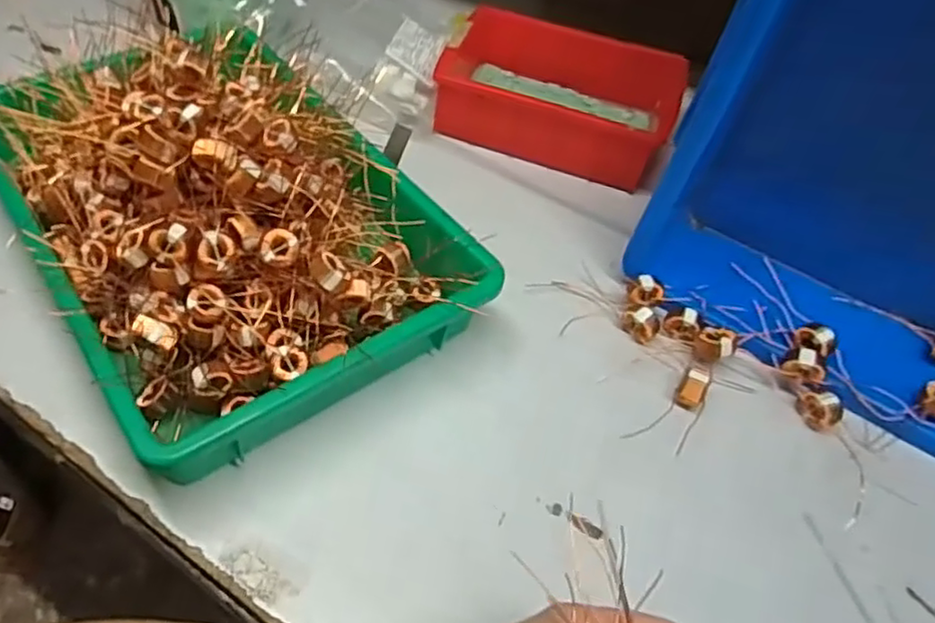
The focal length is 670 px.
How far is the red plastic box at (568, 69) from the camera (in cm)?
60.6
